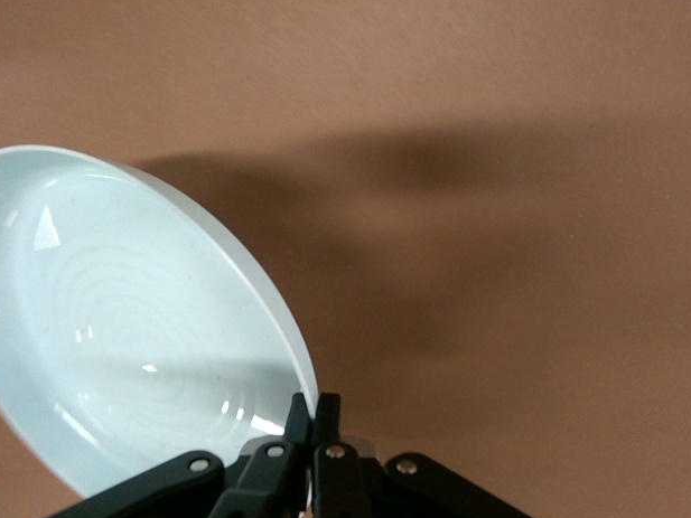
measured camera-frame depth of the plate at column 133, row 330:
18 centimeters.
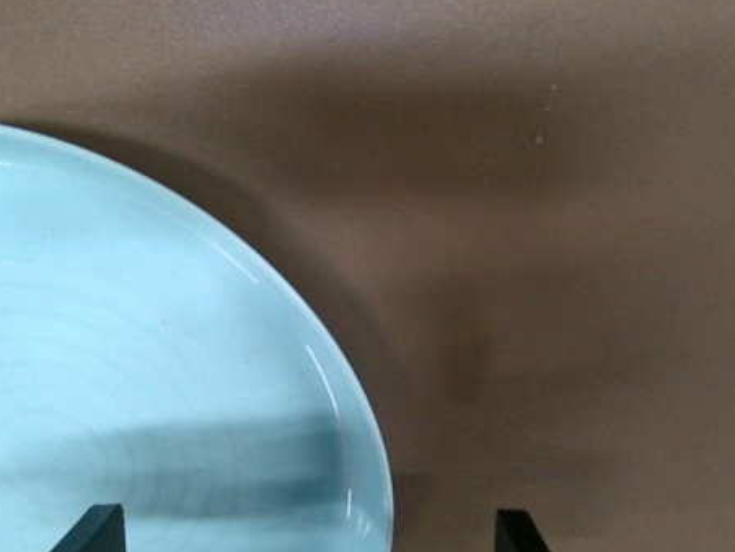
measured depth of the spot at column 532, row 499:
16 centimeters.
